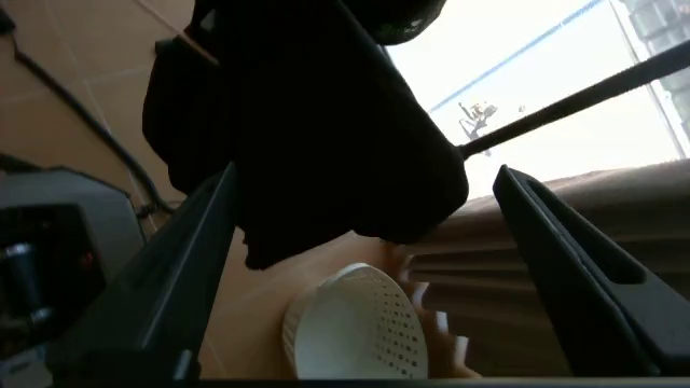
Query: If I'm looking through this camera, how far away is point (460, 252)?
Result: around 102.7 cm
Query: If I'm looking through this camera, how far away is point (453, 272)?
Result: around 107.5 cm
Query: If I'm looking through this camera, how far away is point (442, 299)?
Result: around 116.0 cm
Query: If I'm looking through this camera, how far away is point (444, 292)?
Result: around 115.5 cm
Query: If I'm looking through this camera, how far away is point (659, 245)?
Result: around 56.3 cm
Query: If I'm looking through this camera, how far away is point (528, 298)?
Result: around 85.3 cm
